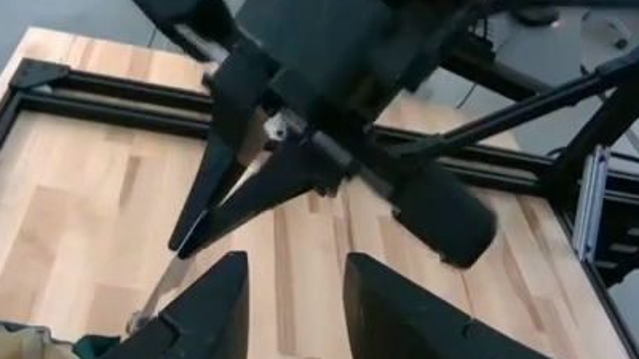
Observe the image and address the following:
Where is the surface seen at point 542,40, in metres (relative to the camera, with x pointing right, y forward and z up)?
(0.407, 1.017, 0.258)

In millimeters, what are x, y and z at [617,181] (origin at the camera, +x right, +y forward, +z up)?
(447, 846, -3)

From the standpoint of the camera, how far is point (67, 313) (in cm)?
44.4

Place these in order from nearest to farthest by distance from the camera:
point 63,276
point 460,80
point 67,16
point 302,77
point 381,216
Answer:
1. point 302,77
2. point 63,276
3. point 381,216
4. point 460,80
5. point 67,16

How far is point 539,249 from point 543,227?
48 mm

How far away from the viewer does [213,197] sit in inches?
8.91

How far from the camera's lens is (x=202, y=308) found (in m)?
0.075

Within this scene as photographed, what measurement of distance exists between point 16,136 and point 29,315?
0.237 metres

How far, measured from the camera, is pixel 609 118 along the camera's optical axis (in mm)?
708

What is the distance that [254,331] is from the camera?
1.632ft

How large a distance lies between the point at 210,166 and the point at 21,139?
452 mm

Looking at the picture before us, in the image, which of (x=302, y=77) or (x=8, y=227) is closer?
(x=302, y=77)

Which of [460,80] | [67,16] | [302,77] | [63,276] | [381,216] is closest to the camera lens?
[302,77]

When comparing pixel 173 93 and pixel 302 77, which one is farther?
pixel 173 93

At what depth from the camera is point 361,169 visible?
222 mm

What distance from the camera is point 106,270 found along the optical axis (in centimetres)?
48.8

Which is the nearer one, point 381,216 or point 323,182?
point 323,182

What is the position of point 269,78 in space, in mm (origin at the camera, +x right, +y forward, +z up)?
(-22, 215, 42)

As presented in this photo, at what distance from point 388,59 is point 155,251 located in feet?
1.283

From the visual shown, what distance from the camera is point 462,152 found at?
77.8cm

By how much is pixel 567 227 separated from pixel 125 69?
0.651 m

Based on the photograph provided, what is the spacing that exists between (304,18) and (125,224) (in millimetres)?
398

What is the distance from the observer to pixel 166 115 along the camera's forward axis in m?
0.648
